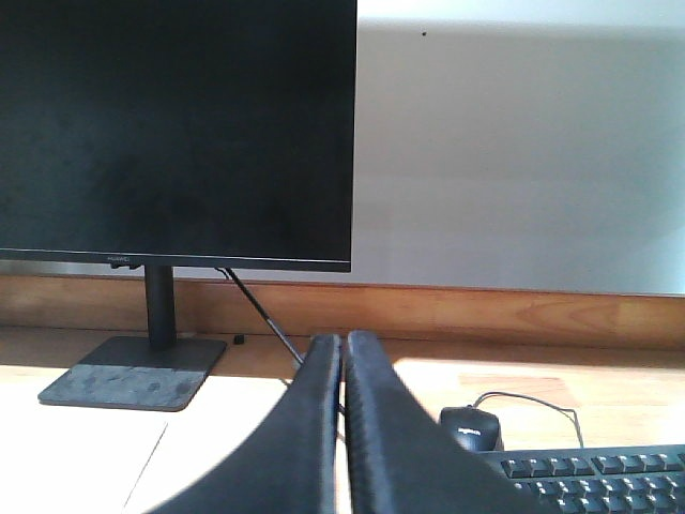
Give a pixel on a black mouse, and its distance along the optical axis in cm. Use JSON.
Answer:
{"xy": [471, 427], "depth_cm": 52.6}

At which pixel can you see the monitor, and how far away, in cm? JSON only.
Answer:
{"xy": [177, 129], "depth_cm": 58.8}

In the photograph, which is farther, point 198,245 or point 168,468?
point 198,245

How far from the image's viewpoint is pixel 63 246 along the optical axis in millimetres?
618

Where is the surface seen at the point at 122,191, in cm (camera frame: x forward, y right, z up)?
(60.3, -25.2, 5.6)

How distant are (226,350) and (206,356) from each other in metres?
0.044

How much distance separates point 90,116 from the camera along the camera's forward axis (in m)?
0.591

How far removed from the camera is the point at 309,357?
3.96 inches

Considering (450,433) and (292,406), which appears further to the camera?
(450,433)

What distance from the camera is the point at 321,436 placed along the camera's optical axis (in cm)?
7.7

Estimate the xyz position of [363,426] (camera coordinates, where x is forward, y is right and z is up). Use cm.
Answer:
(8.4, 0.3, -3.0)

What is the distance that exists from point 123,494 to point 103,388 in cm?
19.7

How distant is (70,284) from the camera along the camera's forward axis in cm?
80.6

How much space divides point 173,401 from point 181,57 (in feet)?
1.258

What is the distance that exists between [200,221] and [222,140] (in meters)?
0.094

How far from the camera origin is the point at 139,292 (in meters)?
0.803

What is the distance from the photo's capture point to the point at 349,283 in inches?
31.74

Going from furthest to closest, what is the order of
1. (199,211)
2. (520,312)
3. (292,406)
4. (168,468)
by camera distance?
(520,312) > (199,211) > (168,468) > (292,406)

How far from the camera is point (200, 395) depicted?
632 mm
